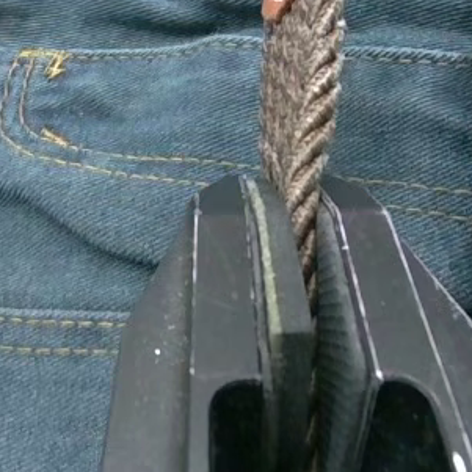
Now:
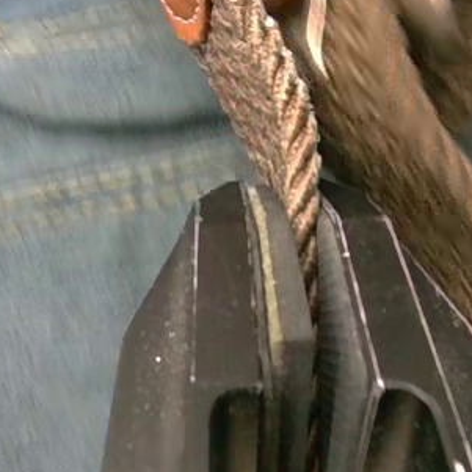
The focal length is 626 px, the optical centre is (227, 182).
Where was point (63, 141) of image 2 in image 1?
[111, 270]
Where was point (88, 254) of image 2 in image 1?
[108, 399]
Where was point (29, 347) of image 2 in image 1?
out of view
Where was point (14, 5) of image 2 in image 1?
[95, 127]
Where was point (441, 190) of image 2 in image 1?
moved
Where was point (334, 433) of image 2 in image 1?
on the gripper
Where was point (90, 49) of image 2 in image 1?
[162, 185]
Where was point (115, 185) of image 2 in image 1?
hidden
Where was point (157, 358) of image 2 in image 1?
on the gripper
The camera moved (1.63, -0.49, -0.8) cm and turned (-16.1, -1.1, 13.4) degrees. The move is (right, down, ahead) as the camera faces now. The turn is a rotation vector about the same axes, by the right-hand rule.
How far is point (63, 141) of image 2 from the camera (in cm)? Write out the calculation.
Match in image 1: (111, 270)
Lens distortion: small
With the camera's turn undone = (111, 270) rotated by (16.1, 1.1, -13.4) degrees = (127, 118)
Disparity in x = 127 - 63 = 64 px
Pixels from centre = 127 - 227 = -100 px
Depth = (focal length * move right - pixels from centre * move ahead) / disparity = (626 * 1.63 - (-100) * (-0.8)) / 64 = (1020.38 - 80) / 64 = 940.38 / 64 = 14.7 cm
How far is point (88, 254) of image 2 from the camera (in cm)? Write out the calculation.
Match in image 1: (108, 399)
Lens distortion: small
With the camera's turn undone = (108, 399) rotated by (16.1, 1.1, -13.4) degrees = (157, 235)
Disparity in x = 157 - 88 = 69 px
Pixels from centre = 157 - 227 = -70 px
Depth = (focal length * move right - pixels from centre * move ahead) / disparity = (626 * 1.63 - (-70) * (-0.8)) / 69 = (1020.38 - 56) / 69 = 964.38 / 69 = 14.0 cm
